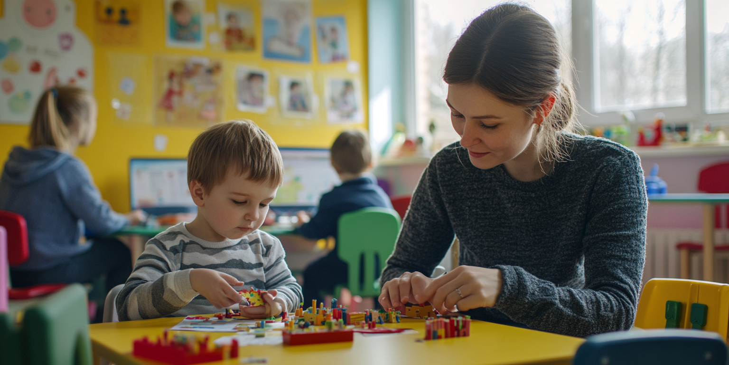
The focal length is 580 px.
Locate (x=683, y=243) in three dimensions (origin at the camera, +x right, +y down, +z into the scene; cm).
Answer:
(150, 28, 270)

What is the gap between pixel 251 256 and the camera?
1.21m

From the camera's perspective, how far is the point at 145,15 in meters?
3.36

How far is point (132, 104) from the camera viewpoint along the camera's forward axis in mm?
3301

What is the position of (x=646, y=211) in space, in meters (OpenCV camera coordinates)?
(0.54, 0.05, 1.10)

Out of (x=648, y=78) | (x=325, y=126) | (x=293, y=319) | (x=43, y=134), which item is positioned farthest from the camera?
(x=325, y=126)

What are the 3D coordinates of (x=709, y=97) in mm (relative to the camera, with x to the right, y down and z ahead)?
(1726, -424, 2879)

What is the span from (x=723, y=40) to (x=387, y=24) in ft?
6.83

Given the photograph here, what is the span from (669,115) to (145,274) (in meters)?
2.82

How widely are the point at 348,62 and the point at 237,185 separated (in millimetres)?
2857

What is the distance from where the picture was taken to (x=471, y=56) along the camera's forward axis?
1095mm

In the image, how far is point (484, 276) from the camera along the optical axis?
2.83ft

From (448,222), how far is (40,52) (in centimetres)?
278

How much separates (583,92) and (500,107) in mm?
2474

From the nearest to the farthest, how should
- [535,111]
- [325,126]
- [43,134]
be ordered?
[535,111], [43,134], [325,126]

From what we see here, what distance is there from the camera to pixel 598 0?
322cm

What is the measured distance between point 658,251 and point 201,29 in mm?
2832

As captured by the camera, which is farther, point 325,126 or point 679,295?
point 325,126

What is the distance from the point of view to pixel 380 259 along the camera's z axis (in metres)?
2.53

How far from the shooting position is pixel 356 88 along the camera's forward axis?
3898mm

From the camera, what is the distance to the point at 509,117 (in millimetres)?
1077

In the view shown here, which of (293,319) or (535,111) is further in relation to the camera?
(535,111)

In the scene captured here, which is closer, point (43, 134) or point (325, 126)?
point (43, 134)
